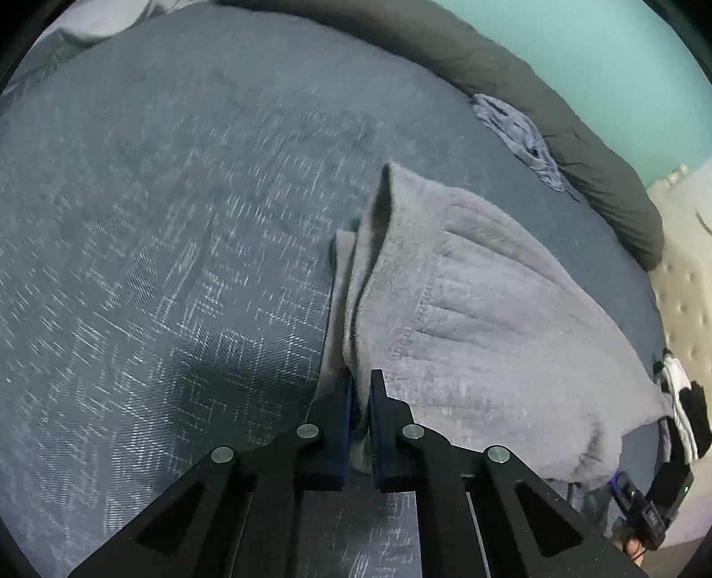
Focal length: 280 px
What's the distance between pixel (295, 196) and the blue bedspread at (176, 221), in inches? Roughly 3.3 in.
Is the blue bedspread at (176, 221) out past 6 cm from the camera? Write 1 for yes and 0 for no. 1
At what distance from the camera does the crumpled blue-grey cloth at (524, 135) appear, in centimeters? Its depth is about 48.0 cm.
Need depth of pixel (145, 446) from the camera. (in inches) Pixel (145, 446) sits about 3.4 in away.
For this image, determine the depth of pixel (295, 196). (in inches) 7.2 in, roughly.
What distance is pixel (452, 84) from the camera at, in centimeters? Estimated at 48.5 cm.
